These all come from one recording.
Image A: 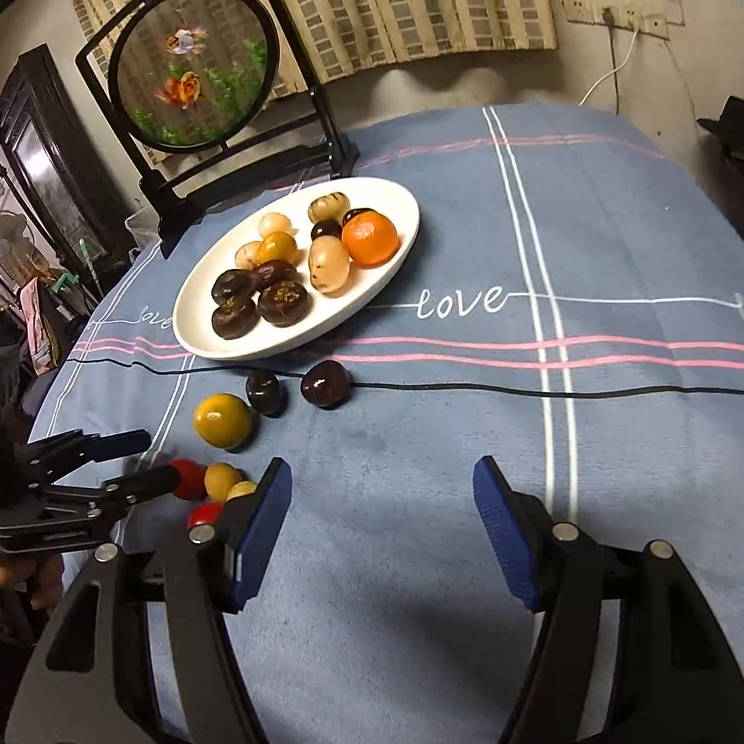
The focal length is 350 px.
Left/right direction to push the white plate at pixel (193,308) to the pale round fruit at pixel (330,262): right.
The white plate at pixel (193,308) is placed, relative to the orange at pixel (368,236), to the left in this shot.
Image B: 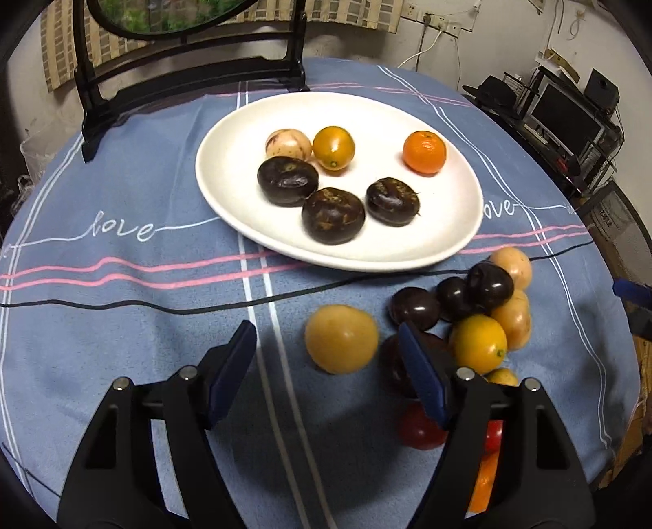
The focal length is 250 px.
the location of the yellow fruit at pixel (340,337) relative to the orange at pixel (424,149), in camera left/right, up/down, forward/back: 87 mm left, 142 mm down and 94 mm back
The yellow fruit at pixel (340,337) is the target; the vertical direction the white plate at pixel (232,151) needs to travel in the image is down.
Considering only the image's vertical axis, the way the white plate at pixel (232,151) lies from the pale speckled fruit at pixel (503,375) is up.
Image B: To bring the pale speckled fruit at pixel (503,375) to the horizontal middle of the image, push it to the left.
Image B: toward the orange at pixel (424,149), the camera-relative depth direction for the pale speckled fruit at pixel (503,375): farther
